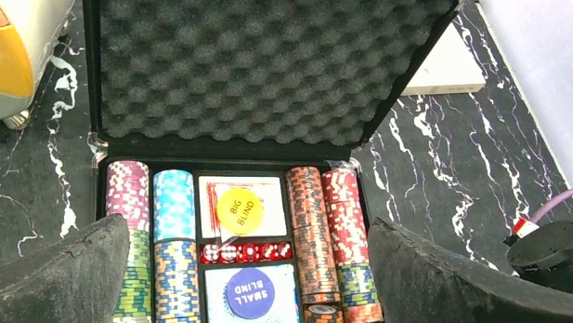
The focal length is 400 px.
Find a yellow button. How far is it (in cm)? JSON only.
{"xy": [240, 206], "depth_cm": 41.0}
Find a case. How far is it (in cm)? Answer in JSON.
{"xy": [259, 47], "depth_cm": 34.3}
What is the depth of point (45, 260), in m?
0.097
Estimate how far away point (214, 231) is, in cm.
40.0
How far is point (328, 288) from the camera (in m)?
0.395
